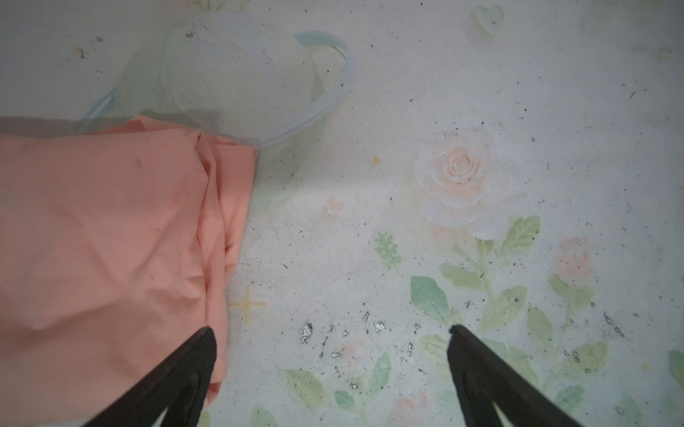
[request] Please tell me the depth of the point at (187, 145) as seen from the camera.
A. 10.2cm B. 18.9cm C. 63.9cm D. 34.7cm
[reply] B
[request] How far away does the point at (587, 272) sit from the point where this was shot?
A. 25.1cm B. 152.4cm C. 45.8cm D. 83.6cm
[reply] A
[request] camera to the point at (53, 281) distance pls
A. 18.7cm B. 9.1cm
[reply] A
